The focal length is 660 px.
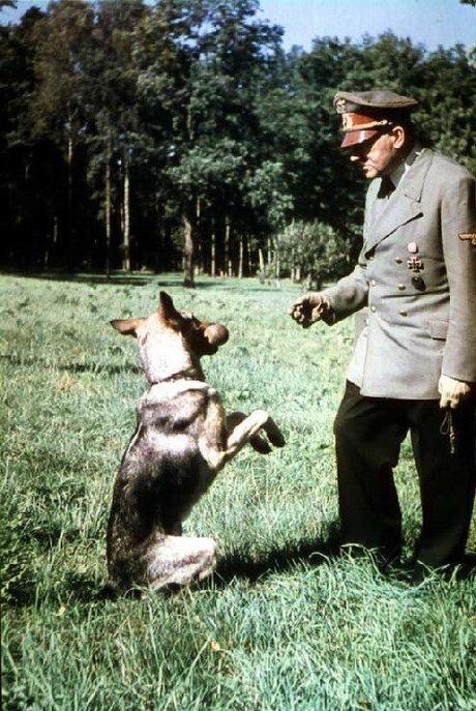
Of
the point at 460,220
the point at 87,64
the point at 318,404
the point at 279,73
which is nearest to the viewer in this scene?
the point at 460,220

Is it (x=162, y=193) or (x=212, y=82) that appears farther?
(x=162, y=193)

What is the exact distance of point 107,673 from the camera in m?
2.39

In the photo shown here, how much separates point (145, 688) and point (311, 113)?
35129 mm

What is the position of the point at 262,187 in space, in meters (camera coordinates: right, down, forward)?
(1.10, -7.55, 29.69)

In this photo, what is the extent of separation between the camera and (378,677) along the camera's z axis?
7.78 ft

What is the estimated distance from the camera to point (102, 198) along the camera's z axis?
117 feet

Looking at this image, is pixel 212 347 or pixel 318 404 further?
pixel 318 404

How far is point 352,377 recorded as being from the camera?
11.3ft

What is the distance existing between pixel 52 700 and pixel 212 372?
5377mm

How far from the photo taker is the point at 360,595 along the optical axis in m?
3.01

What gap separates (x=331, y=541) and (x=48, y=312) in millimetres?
10080

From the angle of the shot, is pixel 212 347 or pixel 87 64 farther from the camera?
pixel 87 64

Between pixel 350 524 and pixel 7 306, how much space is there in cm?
1107

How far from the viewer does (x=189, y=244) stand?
32.4 meters

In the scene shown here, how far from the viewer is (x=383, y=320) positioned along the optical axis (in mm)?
3322

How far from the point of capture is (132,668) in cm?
243

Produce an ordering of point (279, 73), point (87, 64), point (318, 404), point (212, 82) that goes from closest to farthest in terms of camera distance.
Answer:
point (318, 404) → point (87, 64) → point (279, 73) → point (212, 82)

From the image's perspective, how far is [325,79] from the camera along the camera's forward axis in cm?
3681

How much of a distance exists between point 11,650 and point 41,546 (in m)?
0.98

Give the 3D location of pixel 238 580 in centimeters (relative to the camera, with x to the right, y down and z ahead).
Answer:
(0, 106, 310)

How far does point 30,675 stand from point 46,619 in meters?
0.42

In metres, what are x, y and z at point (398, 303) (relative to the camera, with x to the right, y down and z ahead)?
(0.79, -0.25, 3.22)
